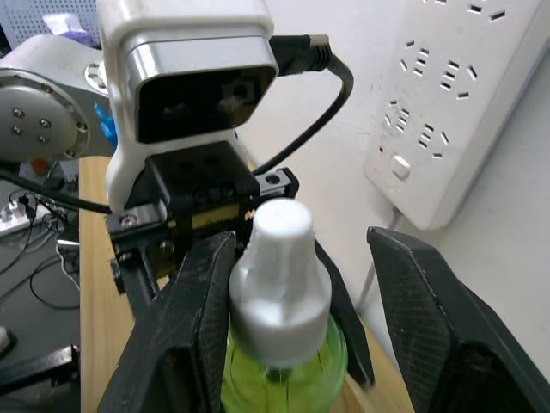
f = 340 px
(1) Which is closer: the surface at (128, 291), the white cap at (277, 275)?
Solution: white cap at (277, 275)
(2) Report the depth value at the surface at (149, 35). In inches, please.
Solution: 3.3
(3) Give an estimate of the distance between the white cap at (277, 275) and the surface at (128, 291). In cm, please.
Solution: 7.2
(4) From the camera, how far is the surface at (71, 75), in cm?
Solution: 17.4
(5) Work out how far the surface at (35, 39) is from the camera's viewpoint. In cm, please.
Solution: 17.9
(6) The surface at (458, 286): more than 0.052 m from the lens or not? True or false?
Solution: true
